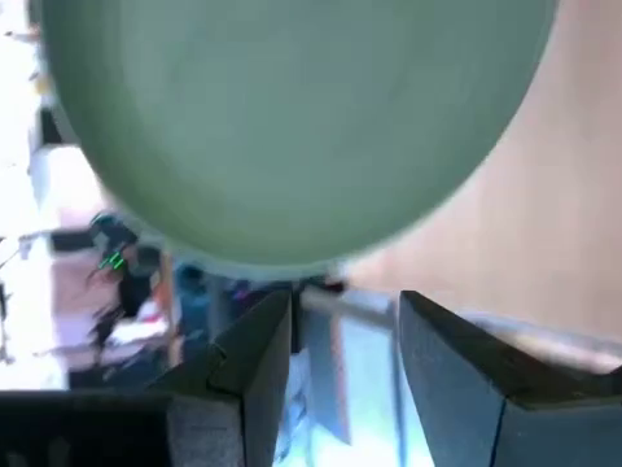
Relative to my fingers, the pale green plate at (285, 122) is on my left.
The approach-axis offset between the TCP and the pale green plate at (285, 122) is 83 millimetres.
